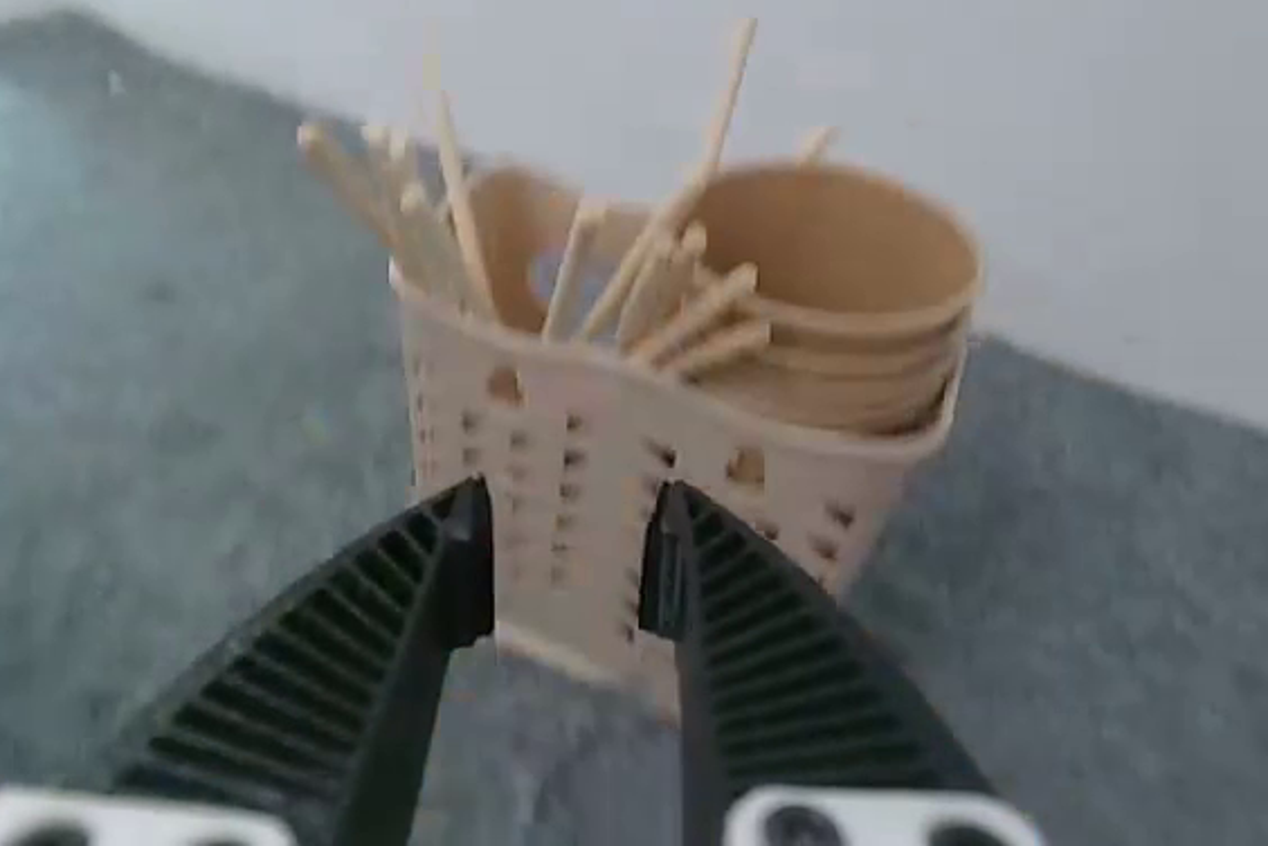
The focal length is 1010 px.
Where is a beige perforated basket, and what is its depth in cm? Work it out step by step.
Pixel: (572, 430)
Edges: (405, 361), (863, 557)
Size in the image = √((863 - 405)² + (557 - 361)²) = 498 px
True size ≈ 13.5 cm
Distance = focal length · true size / size in the image = 1010 · 13.5 / 498 = 27.4 cm
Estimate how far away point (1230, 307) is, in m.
0.455
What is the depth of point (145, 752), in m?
0.081
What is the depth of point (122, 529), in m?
0.385
